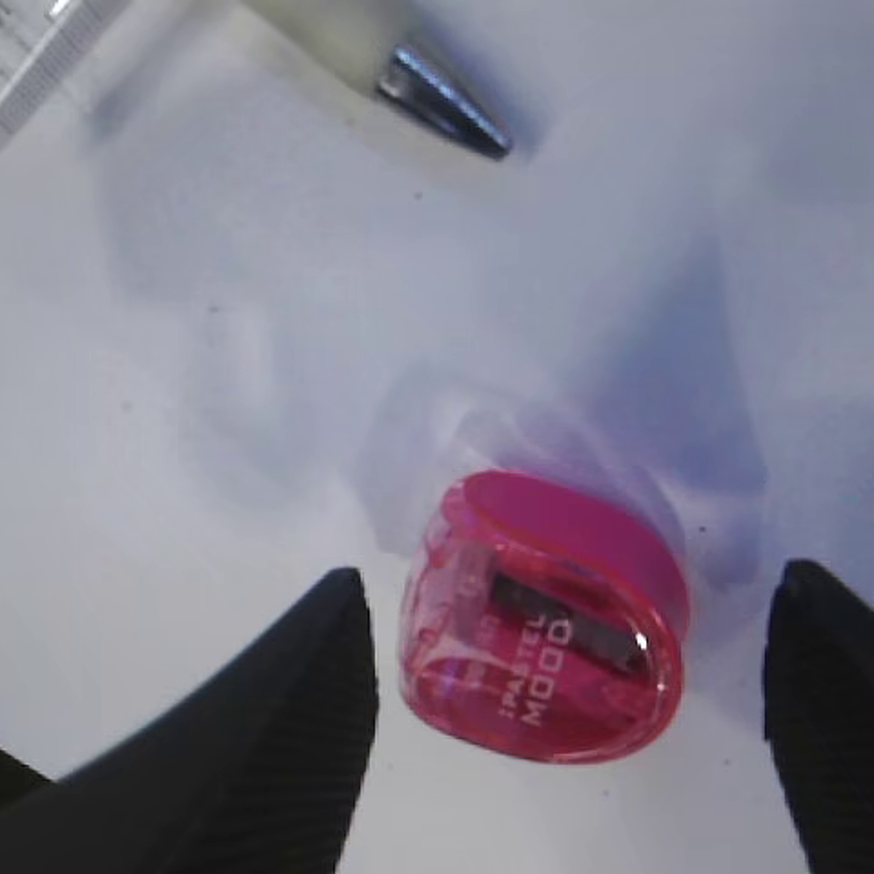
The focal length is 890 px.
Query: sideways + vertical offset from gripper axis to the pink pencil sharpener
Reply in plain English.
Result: 0.3 centimetres left and 0.6 centimetres down to line up with the pink pencil sharpener.
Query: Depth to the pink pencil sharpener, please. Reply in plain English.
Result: About 12.0 centimetres from the camera.
